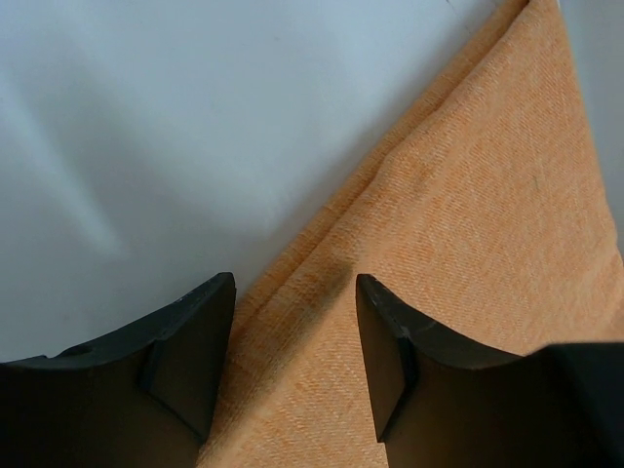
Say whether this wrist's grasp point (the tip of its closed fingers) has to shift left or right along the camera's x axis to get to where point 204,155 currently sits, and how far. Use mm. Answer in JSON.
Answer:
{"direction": "left", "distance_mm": 36}

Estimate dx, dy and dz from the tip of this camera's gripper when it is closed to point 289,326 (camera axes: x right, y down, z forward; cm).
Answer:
(-0.4, 1.8, 0.0)

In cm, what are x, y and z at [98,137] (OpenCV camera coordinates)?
(-7.1, -3.3, 12.4)

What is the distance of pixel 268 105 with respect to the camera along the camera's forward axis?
0.511 ft

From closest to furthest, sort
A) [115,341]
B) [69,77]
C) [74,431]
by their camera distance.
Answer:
[74,431], [115,341], [69,77]

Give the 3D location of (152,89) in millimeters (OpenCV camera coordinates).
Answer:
(-56, -52, 132)

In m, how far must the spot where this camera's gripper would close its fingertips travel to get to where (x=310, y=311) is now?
0.01

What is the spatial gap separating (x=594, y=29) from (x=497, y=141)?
16.1 cm

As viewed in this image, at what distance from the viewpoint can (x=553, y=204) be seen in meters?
0.23

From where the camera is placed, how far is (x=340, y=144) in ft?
0.58

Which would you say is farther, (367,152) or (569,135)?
(569,135)

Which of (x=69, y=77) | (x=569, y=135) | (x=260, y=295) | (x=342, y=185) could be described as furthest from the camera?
(x=569, y=135)

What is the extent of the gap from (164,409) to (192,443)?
26mm

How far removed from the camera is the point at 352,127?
18.0 cm

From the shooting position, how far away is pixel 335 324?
159mm

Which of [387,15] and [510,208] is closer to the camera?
[387,15]

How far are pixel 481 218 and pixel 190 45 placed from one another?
156 mm

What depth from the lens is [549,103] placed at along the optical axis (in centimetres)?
21.4

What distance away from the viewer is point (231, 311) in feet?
0.47

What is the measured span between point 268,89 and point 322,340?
4.16 inches

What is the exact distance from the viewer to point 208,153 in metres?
0.14

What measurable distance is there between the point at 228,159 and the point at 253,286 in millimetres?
52

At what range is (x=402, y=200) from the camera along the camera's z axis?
0.17 meters

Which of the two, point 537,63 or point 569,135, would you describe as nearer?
point 537,63

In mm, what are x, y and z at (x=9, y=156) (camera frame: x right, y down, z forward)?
(-91, -25, 112)

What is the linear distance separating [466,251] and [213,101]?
0.458ft

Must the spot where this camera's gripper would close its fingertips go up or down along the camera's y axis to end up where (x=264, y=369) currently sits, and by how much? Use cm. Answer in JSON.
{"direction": "down", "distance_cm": 3.3}
